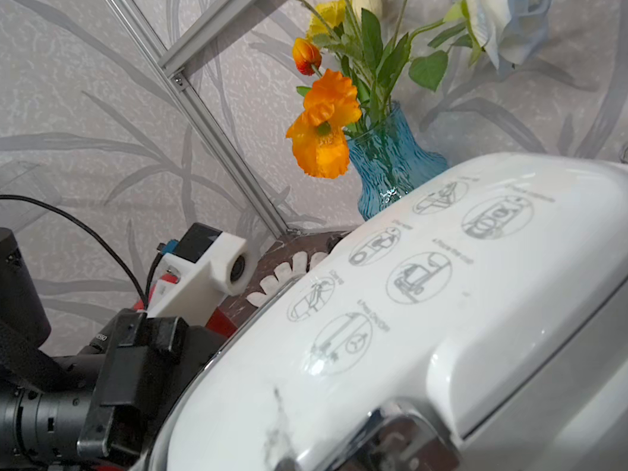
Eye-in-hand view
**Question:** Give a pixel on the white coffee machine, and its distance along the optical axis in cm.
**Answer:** [585, 383], 10.5 centimeters

